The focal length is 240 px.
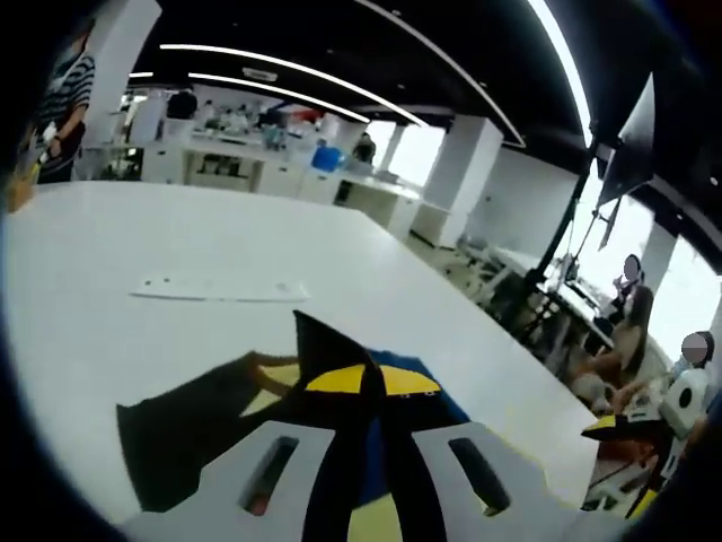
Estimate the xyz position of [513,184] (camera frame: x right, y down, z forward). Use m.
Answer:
(2.676, -1.555, 3.738)

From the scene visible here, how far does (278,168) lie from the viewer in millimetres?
1920

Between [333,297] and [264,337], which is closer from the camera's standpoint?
[264,337]

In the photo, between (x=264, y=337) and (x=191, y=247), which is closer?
(x=264, y=337)

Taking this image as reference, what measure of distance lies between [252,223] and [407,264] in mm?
432

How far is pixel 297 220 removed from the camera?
0.668 meters

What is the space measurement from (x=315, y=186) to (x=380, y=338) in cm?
209.5

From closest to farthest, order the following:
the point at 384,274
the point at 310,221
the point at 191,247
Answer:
the point at 191,247 → the point at 384,274 → the point at 310,221

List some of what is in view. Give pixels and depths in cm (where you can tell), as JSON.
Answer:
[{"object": "flat white strip", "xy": [213, 291], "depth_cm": 29.6}, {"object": "dark sleeve", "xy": [191, 422]}]

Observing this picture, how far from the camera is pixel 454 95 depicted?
301.9 centimetres

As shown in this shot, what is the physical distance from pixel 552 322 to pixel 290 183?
2752mm

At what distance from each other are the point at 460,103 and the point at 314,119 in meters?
3.448

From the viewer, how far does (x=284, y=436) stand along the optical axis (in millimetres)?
57

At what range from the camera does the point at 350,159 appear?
113.11 inches

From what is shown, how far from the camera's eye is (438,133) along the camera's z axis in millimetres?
4406

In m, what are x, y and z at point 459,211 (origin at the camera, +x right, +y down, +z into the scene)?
(1.480, -0.933, 3.752)

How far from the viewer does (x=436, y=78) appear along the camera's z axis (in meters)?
2.721

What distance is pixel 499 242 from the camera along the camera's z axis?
3.970 metres
